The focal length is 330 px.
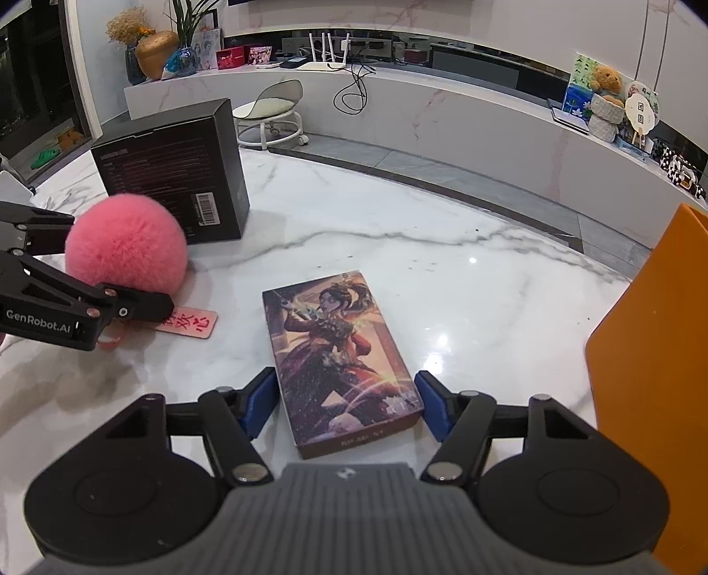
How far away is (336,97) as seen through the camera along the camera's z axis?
3.900ft

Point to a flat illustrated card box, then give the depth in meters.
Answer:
(336, 358), 0.132 meters

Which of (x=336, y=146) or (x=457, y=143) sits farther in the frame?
(x=336, y=146)

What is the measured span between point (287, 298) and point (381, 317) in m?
0.044

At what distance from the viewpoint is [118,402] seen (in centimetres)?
15.1

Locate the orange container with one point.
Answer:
(654, 354)

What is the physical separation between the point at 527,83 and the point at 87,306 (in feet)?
5.042

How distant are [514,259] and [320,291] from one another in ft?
0.528

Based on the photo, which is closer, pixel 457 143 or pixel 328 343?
pixel 328 343

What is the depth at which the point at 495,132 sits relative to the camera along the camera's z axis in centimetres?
100.6

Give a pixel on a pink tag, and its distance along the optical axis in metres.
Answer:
(188, 322), 0.189 metres

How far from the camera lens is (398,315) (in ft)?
0.645

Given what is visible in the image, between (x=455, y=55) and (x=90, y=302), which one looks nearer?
(x=90, y=302)

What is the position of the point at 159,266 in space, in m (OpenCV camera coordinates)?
(-0.109, -0.018, 0.170)

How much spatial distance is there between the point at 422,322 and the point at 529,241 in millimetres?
135

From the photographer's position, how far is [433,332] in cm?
18.8

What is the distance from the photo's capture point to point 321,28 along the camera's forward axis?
3.913 ft

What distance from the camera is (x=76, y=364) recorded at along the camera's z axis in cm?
16.5

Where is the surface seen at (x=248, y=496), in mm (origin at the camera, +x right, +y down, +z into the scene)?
(-18, 35, 50)

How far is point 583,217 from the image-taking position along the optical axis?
101.3cm

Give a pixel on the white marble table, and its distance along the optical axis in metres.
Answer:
[398, 230], 0.250 metres
